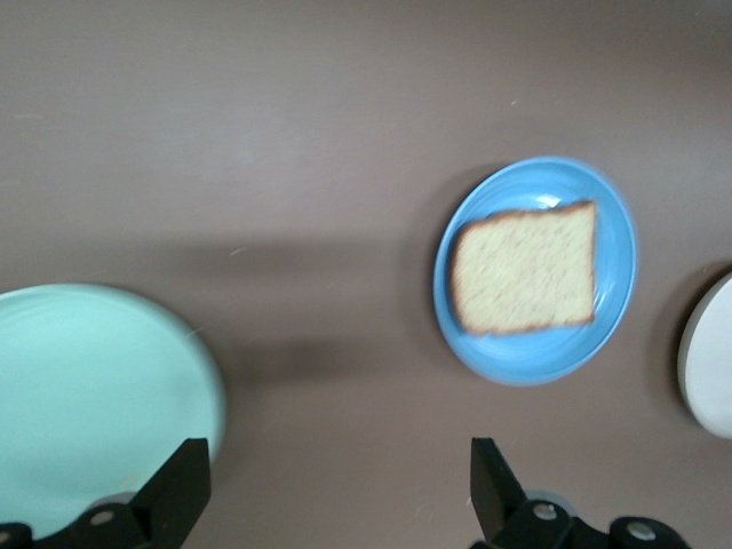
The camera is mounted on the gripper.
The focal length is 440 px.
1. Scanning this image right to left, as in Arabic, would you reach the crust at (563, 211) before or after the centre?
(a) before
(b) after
a
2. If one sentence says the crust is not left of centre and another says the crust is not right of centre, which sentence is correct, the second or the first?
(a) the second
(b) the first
b
